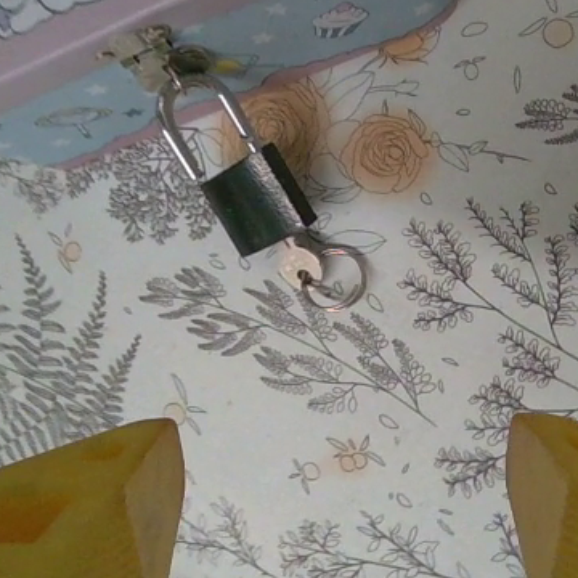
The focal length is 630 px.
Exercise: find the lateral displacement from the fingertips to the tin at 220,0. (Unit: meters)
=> 0.029 m left
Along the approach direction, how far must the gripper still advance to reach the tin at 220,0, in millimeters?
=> Approx. 93 mm
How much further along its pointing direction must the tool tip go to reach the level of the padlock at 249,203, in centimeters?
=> Approx. 10.5 cm
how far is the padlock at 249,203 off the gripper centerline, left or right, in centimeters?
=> 2.7 cm left
